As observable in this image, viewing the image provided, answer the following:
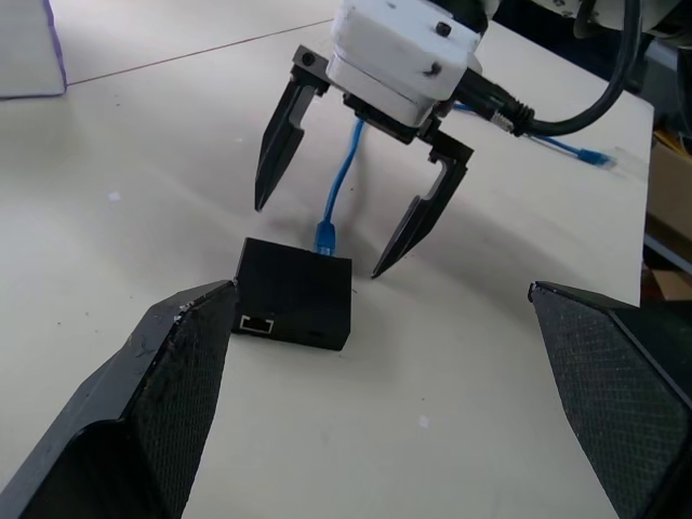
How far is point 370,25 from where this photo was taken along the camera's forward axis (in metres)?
0.14

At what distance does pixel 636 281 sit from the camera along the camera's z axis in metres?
0.31

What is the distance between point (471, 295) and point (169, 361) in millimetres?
211

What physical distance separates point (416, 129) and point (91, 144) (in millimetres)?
187

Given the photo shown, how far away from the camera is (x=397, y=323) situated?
0.22m

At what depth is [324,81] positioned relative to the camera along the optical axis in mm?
200

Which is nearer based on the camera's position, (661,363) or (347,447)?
(661,363)

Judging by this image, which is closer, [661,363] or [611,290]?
[661,363]

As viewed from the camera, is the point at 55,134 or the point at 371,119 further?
the point at 55,134

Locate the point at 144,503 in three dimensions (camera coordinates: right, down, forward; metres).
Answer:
(-0.030, 0.036, 0.062)

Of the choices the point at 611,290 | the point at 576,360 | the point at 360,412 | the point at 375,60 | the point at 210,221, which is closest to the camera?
the point at 576,360

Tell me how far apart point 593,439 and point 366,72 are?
13.4 cm

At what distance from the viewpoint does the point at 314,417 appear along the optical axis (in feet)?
0.58

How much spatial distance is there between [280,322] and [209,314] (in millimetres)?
105

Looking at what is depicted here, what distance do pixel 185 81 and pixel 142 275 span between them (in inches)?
7.03

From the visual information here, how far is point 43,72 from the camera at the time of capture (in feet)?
0.84

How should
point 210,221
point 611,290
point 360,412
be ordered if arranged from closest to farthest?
point 360,412 < point 210,221 < point 611,290

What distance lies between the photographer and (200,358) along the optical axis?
0.08 metres

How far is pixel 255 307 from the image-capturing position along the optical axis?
0.603ft

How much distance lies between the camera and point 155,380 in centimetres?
6.2

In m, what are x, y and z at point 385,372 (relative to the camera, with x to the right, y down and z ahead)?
(0.018, 0.052, 0.201)

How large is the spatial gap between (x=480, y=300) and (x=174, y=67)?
275mm

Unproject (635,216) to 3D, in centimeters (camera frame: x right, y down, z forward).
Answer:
(25.6, -4.0, 37.7)
